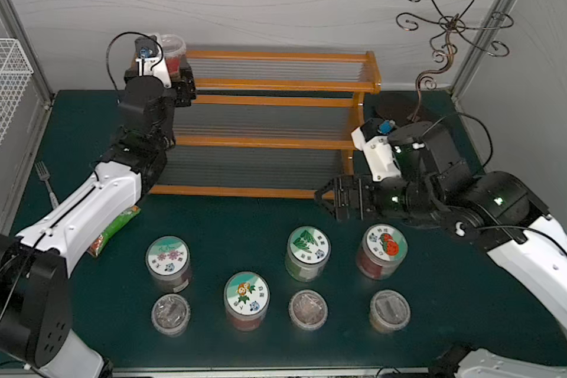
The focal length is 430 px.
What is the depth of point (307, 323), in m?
0.78
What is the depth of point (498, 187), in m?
0.48
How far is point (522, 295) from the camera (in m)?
0.47
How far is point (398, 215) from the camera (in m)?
0.58
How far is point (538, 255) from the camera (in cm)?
43.6
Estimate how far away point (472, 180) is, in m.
0.52
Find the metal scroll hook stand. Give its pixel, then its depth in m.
(454, 28), 0.930 m
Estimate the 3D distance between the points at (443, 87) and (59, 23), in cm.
107.0
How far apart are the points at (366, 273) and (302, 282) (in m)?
0.13
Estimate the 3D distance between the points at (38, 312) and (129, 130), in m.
0.28
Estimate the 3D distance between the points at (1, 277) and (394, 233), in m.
0.71
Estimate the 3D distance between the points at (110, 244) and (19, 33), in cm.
58.6
